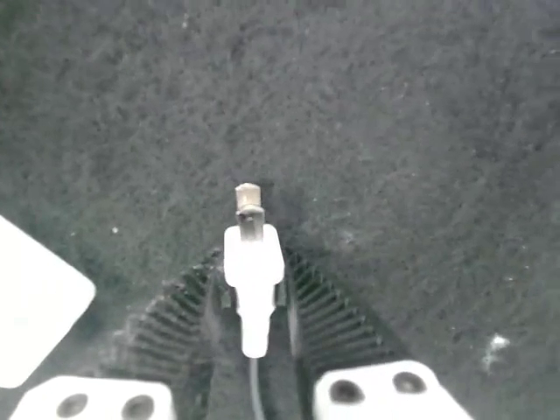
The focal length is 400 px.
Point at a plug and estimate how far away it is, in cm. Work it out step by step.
Position in the image: (252, 263)
Opposite edges: (225, 276), (283, 264)
Span in the image = √((283 - 225)² + (276 - 264)²) = 59 px
Actual span ≈ 1.6 cm
Distance = focal length · actual span / span in the image = 400 · 1.6 / 59 = 10.8 cm
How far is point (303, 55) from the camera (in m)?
0.104
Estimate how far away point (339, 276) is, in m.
0.125
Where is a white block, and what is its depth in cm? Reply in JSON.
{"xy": [35, 310], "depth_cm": 11.7}
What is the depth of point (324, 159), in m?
0.113
